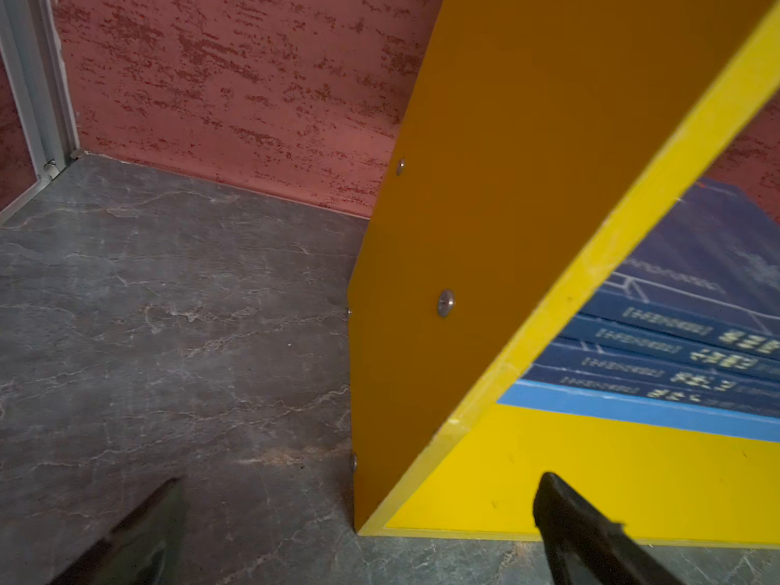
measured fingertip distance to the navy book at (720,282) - 14.1 cm
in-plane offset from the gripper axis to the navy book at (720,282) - right by 12.7 cm, up by 3.6 cm
